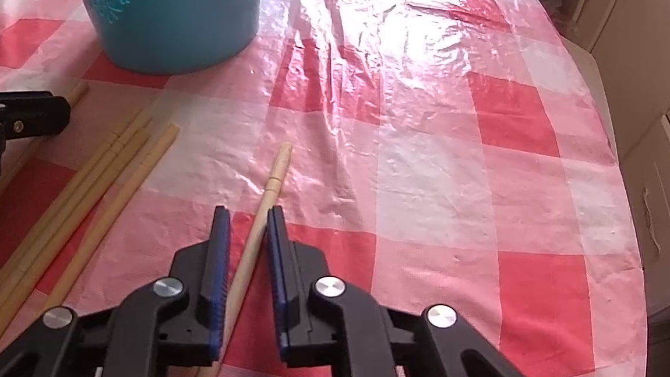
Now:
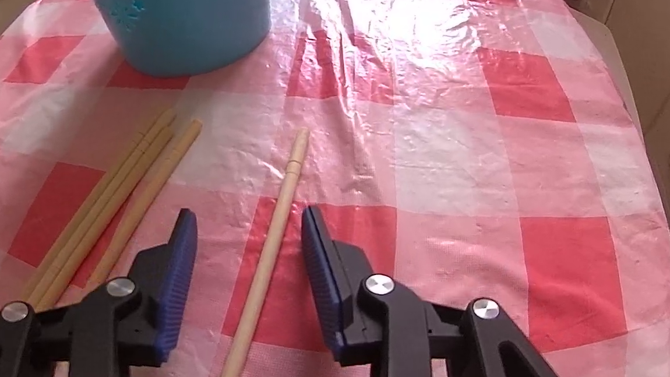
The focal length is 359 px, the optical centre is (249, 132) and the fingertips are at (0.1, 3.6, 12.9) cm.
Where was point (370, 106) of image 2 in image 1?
[355, 124]
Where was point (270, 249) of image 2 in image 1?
[245, 268]
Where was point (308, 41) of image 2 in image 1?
[296, 49]
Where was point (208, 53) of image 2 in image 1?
[191, 53]
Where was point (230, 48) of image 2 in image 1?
[215, 50]
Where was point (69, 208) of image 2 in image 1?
[37, 207]
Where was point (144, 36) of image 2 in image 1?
[126, 29]
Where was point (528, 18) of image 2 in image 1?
[520, 45]
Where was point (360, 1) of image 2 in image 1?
[353, 11]
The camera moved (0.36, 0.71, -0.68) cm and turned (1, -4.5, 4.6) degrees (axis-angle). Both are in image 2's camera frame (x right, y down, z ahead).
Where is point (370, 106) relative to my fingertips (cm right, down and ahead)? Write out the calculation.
Same point in image 1: (355, 124)
Lens distortion: too large to triangulate
Depth ≈ 16.2 cm
Right of the camera ≈ 5.7 cm
Down from the camera ≈ -1.2 cm
From the fingertips = (right, down, depth) - fingertips = (5.7, -1.2, 16.2) - (0.1, 3.6, 12.9) = (5.6, -4.8, 3.3) cm
If I closed now, would that point be between the fingertips? no
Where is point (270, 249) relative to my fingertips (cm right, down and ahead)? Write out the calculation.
Same point in image 1: (245, 268)
Lens distortion: too large to triangulate
Depth ≈ 12.3 cm
Right of the camera ≈ 0.7 cm
Down from the camera ≈ 4.2 cm
From the fingertips = (right, down, depth) - fingertips = (0.7, 4.2, 12.3) - (0.1, 3.6, 12.9) = (0.6, 0.6, -0.6) cm
If I closed now, would that point be between the fingertips? yes
